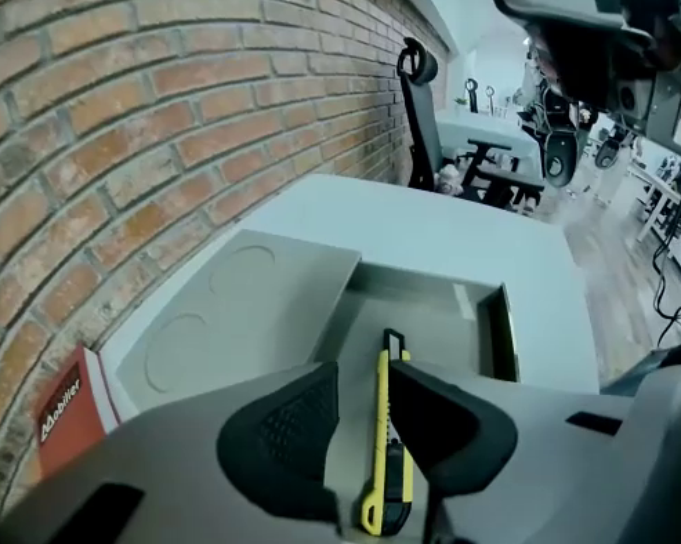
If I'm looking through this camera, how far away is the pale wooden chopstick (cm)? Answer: This image doesn't seem to have a pale wooden chopstick in it.
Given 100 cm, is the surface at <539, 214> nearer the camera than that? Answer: No.
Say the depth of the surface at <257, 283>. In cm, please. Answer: That's 20.6 cm.
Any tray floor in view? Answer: Yes.
